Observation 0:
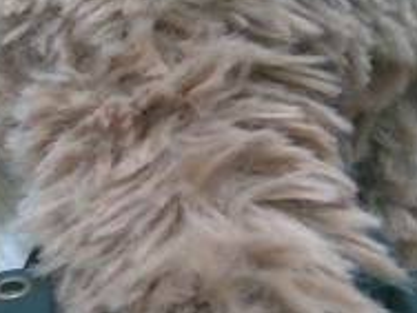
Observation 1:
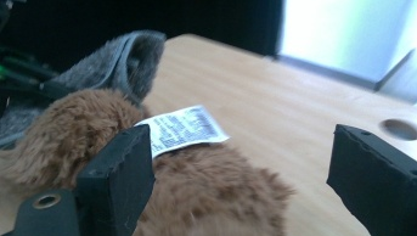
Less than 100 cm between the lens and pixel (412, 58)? nope
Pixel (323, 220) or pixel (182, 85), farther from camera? My answer is pixel (182, 85).
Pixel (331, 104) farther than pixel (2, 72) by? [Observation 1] My estimate is 19.0 cm.
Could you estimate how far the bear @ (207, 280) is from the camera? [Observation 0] It's roughly 6.6 cm from the lens.
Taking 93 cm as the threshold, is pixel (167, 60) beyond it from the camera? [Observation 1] nope
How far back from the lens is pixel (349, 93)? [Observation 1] Roughly 45.2 cm from the viewpoint.
